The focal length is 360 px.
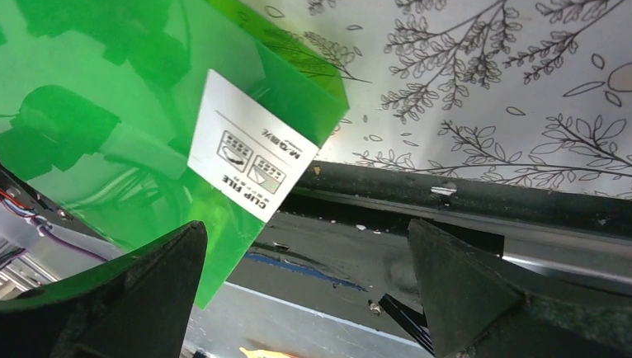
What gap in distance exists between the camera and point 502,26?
0.100m

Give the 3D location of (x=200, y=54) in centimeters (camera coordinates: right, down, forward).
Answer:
(-4.5, -4.8, 13.7)

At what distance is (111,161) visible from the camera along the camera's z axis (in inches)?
9.74

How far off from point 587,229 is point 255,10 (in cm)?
16.3

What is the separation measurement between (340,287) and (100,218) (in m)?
0.241

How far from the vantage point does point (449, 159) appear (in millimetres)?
138

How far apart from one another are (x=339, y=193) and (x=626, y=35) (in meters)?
0.133

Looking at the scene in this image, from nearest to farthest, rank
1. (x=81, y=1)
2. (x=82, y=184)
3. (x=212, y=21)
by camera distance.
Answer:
(x=212, y=21)
(x=81, y=1)
(x=82, y=184)

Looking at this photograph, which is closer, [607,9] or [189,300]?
[607,9]

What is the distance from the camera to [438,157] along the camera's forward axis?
0.139 m

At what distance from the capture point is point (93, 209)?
0.324m

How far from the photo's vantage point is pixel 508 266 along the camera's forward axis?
0.093m

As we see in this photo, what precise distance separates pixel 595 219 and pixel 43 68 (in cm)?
29.2

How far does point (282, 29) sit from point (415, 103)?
5.4 centimetres

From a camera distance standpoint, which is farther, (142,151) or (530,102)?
(142,151)

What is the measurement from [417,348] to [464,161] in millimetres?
185

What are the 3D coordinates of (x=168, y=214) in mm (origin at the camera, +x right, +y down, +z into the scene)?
(-108, 26, 257)

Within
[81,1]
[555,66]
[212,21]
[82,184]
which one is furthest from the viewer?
[82,184]

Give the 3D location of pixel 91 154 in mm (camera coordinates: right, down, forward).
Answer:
(-163, -18, 254)

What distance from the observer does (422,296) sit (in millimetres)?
132

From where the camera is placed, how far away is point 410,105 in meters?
0.128

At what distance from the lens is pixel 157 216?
27.3 centimetres
